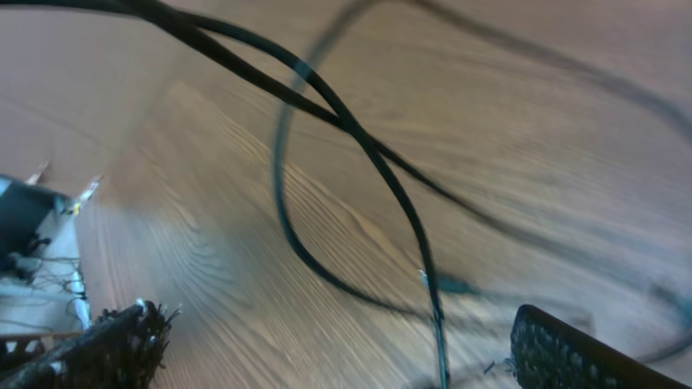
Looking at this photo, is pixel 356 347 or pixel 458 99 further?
pixel 458 99

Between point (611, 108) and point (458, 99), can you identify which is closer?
point (611, 108)

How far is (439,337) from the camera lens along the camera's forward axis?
11.27 inches

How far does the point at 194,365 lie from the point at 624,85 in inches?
20.79

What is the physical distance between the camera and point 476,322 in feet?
0.906

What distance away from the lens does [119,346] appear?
7.4 cm

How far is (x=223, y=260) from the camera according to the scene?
1.544 ft

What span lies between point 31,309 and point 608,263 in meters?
3.097

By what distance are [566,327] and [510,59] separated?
343mm

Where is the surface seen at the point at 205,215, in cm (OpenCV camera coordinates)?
(-20.9, 3.5, 53.4)

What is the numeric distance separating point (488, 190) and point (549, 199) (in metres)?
0.049

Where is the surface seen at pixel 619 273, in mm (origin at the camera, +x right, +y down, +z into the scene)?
(191, 56, 240)

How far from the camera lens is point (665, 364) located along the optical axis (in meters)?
0.212

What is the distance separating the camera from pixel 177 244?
1.783 ft

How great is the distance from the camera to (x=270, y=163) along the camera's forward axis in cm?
49.8

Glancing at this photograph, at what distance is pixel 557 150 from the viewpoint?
0.294 metres

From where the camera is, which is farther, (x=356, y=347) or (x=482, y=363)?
(x=356, y=347)

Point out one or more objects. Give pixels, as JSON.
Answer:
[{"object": "cables", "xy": [308, 89]}]
